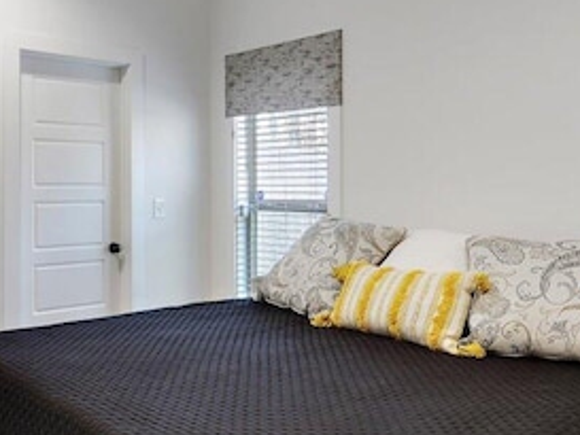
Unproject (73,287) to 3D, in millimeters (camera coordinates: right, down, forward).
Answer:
(-1266, 408, 3817)

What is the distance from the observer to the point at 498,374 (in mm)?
2136

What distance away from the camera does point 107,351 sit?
220 cm

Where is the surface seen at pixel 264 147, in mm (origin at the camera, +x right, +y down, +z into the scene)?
(-173, -429, 4177)

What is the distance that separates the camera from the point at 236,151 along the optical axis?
14.0 ft

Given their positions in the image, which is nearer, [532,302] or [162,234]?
[532,302]

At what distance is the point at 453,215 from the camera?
3.24 meters

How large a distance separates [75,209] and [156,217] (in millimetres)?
520

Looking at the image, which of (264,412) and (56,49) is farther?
(56,49)

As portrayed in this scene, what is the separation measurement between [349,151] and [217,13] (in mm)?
1442

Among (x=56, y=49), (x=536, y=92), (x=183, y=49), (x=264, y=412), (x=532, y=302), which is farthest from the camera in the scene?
(x=183, y=49)

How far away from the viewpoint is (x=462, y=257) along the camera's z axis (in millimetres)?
2836

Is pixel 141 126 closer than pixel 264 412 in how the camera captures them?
No

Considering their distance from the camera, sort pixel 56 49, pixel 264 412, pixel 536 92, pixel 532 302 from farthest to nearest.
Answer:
pixel 56 49 → pixel 536 92 → pixel 532 302 → pixel 264 412

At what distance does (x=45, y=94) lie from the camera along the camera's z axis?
3683 mm

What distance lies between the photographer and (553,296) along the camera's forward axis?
241cm

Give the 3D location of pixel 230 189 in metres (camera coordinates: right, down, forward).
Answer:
(-0.39, -0.18, 4.31)

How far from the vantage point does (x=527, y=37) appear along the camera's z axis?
3.01m

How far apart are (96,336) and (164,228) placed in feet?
5.95

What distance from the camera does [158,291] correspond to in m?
4.15

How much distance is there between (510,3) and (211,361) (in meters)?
2.03

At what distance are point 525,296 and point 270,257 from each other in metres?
1.94

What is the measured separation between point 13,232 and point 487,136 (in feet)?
7.80
